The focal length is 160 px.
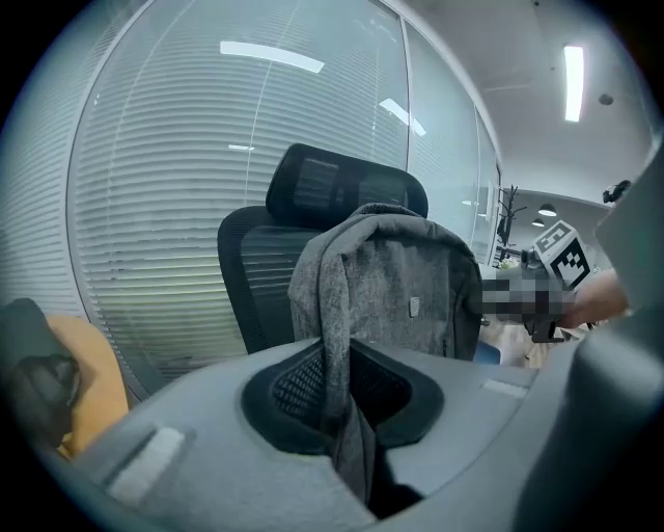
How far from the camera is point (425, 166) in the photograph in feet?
1.884

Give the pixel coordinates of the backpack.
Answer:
(399, 297)

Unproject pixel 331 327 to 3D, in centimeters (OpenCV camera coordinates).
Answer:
(-0.1, 3.9, 9.1)

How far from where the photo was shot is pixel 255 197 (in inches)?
13.48

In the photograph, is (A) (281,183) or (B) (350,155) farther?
(B) (350,155)

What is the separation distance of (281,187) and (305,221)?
0.083m

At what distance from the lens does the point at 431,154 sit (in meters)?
0.575

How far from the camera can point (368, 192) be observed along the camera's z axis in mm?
330

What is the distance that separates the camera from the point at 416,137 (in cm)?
50.6

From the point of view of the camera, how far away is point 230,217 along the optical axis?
0.245m

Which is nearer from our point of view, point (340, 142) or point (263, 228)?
point (263, 228)

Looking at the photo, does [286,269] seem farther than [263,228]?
Yes

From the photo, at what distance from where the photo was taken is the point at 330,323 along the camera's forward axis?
9.2 centimetres

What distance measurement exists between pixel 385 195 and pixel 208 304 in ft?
1.742

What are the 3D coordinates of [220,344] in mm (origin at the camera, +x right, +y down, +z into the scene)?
(-346, 249, 389)

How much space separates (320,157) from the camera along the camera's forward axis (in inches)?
10.83

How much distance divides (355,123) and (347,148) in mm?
100

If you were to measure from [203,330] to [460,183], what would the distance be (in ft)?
4.778
